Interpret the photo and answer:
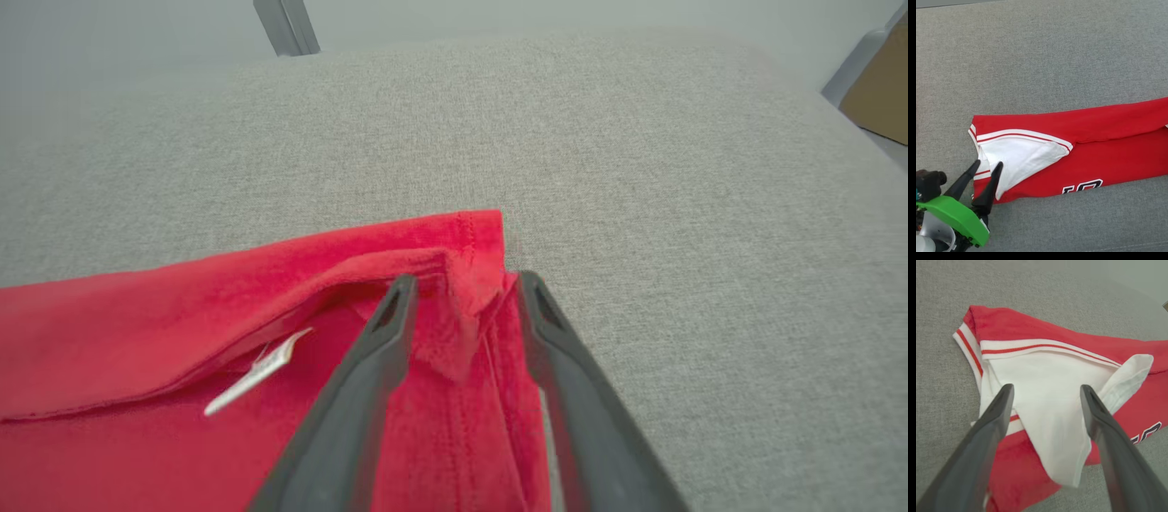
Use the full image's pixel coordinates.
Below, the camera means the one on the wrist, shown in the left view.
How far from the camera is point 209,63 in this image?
1.861ft

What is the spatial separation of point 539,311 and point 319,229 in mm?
130

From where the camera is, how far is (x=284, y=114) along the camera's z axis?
0.781 ft

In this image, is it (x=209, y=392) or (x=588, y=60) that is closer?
(x=209, y=392)

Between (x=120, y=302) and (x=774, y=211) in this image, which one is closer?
(x=120, y=302)

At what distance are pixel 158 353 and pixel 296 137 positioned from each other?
0.144 meters

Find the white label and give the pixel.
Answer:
(260, 369)

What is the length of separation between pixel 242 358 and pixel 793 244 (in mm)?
252

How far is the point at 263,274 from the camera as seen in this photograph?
0.456 feet

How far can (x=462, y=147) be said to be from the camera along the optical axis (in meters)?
0.207

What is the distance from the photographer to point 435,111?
22.9 centimetres

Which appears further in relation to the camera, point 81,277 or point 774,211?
point 774,211

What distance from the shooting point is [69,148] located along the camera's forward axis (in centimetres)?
23.7

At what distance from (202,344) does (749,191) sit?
26.9cm

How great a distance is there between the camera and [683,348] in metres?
0.139

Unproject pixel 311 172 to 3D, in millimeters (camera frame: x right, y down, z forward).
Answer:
(-81, -47, 201)

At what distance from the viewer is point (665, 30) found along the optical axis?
0.301 metres

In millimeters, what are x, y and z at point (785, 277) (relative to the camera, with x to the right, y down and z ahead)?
(153, 11, 155)
